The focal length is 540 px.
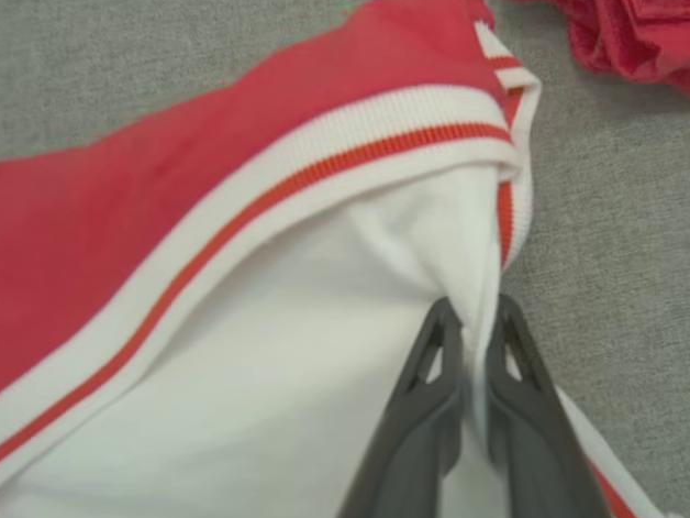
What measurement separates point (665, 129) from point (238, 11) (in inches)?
5.96

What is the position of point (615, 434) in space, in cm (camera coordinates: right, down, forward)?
(8.0, 5.3, 14.9)

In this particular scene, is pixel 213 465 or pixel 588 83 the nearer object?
pixel 213 465

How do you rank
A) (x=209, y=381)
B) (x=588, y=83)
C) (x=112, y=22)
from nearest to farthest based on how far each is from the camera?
(x=209, y=381) → (x=588, y=83) → (x=112, y=22)

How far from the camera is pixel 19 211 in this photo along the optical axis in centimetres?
17.5

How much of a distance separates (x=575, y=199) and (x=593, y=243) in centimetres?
1.5

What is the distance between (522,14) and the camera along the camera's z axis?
0.592 ft

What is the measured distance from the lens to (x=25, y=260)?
17.0cm

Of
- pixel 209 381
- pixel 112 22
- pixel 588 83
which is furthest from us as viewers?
pixel 112 22

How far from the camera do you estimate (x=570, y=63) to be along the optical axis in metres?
0.174

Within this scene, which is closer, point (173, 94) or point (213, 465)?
point (213, 465)

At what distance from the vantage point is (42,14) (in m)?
0.210

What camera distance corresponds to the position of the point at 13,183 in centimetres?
18.0

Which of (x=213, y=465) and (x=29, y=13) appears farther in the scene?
(x=29, y=13)

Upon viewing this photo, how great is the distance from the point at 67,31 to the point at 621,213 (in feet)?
0.651

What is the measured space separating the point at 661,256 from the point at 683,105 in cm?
5.4

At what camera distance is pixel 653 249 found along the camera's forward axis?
0.514ft

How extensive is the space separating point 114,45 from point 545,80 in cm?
14.7

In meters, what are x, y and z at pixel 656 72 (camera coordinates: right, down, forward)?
(0.084, -0.051, 0.135)

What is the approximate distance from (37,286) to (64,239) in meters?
0.015

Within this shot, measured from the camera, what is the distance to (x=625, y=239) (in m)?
0.159

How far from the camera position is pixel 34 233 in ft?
0.558

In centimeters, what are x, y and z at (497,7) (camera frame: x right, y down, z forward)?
(5.2, -8.8, 18.2)
